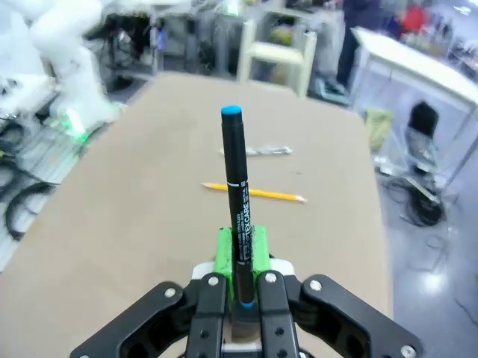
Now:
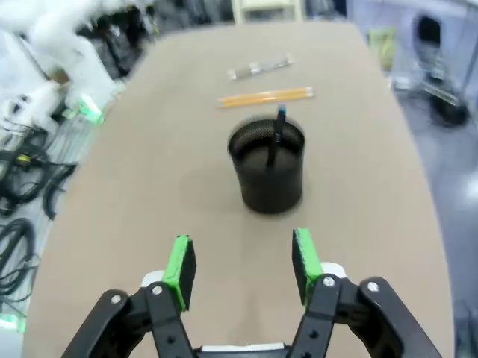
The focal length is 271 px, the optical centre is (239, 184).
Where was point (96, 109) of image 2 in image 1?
[80, 126]
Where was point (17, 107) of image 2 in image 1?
[4, 91]
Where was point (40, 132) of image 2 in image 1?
[18, 127]
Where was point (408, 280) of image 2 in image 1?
out of view
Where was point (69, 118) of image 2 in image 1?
[50, 126]
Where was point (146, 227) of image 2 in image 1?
[99, 304]
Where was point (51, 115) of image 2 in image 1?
[36, 114]
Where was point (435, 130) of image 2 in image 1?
[406, 224]
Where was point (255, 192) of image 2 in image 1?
hidden
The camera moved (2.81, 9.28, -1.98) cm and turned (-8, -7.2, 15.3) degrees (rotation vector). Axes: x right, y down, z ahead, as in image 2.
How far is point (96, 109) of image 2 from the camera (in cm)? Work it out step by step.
Same point in image 1: (80, 126)
Lens distortion: too large to triangulate
Depth by eye: about 77.0 cm
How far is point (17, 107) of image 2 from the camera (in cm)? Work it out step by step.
Same point in image 1: (4, 91)
Lens distortion: too large to triangulate
Depth by eye: about 86.4 cm
